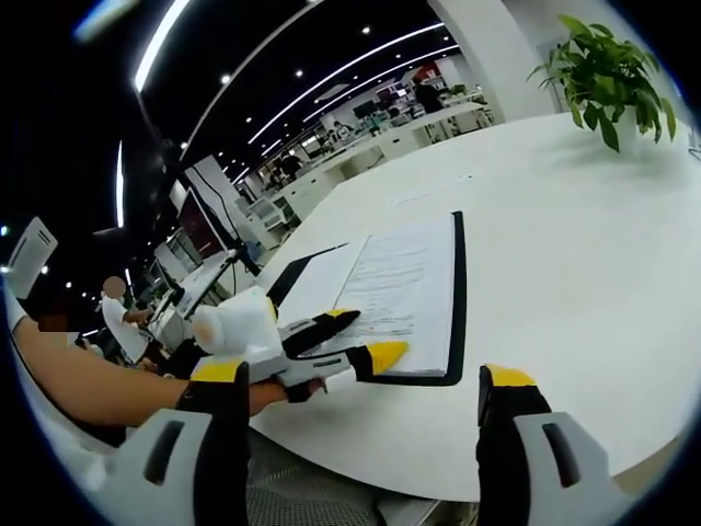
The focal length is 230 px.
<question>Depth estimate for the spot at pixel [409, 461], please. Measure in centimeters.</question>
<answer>It's about 14.4 centimeters away.</answer>
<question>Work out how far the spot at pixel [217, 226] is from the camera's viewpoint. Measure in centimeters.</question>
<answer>60.4 centimeters from the camera.</answer>
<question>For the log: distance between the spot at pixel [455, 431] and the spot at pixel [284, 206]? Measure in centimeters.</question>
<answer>About 348.0 centimeters apart.</answer>
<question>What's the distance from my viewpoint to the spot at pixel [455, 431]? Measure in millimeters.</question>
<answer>Somewhere near 148 millimeters.</answer>
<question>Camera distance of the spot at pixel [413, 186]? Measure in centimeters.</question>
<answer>It's about 62.6 centimeters away.</answer>
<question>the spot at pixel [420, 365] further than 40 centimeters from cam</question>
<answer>no</answer>
